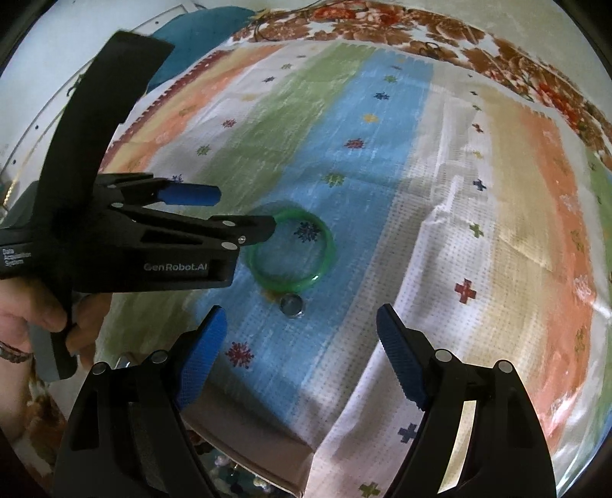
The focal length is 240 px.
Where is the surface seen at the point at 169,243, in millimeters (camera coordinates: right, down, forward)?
(-52, -3, 80)

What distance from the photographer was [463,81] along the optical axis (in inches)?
10.76

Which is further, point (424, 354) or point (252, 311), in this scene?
point (252, 311)

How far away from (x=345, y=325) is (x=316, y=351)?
0.028m

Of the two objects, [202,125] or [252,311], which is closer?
[252,311]

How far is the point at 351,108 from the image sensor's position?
26.1 centimetres

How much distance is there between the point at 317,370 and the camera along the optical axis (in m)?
0.154

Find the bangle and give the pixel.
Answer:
(331, 249)

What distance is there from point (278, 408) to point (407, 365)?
0.116 meters

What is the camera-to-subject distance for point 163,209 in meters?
0.239

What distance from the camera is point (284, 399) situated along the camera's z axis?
0.148 metres

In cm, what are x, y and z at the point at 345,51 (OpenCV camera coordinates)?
(8.3, -40.6, 34.7)

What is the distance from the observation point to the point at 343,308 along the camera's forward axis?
16.9 cm

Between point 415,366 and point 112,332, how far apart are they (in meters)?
0.274

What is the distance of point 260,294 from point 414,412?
0.152 meters

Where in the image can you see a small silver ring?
(291, 305)

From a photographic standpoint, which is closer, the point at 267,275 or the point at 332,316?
the point at 332,316

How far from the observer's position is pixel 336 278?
0.179 m

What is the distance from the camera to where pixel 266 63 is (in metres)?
0.363
